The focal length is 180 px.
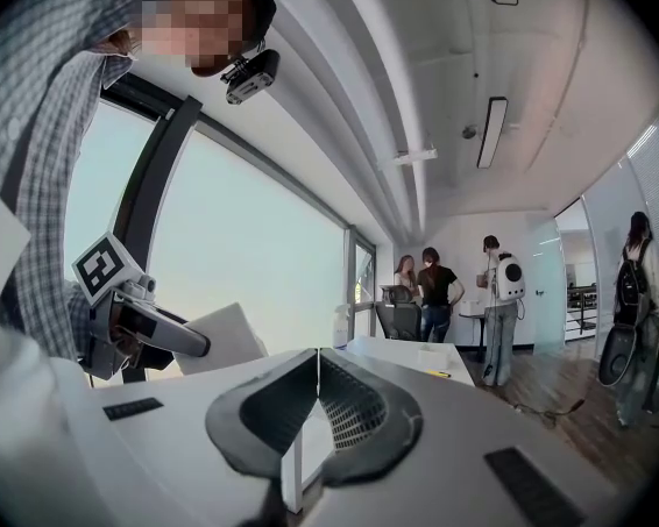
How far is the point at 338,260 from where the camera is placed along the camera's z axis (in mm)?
1777

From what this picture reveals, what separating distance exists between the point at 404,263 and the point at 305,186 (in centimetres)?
188.4

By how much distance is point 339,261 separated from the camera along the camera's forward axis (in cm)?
178.9

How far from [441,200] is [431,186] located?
0.377m

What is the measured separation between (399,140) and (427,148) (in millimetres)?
859

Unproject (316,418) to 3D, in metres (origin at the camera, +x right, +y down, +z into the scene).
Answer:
(-0.031, 0.407, 0.371)

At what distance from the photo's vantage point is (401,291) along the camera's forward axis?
4.801 ft

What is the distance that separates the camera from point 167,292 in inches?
21.00

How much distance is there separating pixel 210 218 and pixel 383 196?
1.575m

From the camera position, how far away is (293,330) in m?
1.175

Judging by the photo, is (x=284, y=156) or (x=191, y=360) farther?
(x=284, y=156)

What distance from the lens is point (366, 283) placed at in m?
2.613

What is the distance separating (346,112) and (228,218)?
915 mm

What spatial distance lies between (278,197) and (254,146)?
37.1 centimetres

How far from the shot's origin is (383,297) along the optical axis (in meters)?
1.674

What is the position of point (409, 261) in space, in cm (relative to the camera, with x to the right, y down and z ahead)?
(117.7, -3.8, 249.1)

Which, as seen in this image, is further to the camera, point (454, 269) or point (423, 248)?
point (423, 248)

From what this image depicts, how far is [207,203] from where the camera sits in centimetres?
70.0

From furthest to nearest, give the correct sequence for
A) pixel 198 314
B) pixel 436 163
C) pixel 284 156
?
pixel 436 163 → pixel 284 156 → pixel 198 314

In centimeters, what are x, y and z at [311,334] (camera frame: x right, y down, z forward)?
(-14.1, 56.9, 134.1)

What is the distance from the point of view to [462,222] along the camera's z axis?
2922 millimetres

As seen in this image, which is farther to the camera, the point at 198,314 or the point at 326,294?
the point at 326,294

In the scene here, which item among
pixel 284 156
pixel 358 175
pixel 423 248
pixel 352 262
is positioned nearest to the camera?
pixel 284 156
